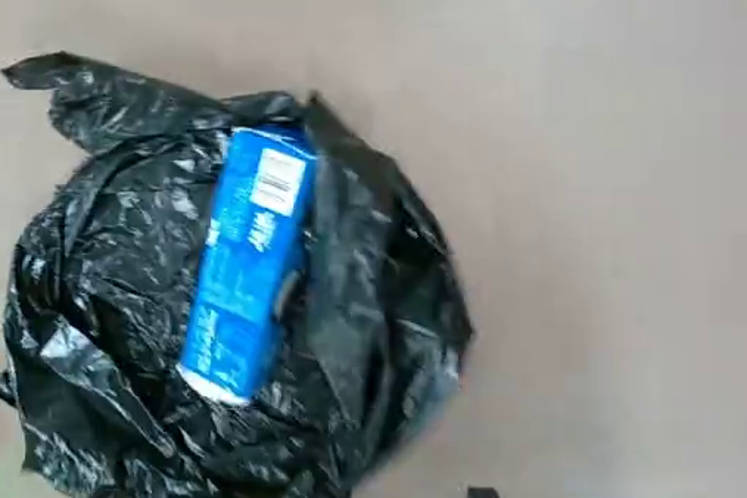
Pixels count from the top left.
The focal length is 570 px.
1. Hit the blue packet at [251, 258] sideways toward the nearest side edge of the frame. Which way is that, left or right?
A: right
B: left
B: left
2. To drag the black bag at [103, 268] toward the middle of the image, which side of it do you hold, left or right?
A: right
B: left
A: right
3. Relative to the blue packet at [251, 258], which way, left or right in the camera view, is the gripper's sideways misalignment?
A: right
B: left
A: right
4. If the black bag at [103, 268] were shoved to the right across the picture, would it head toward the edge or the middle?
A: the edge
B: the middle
B: the middle
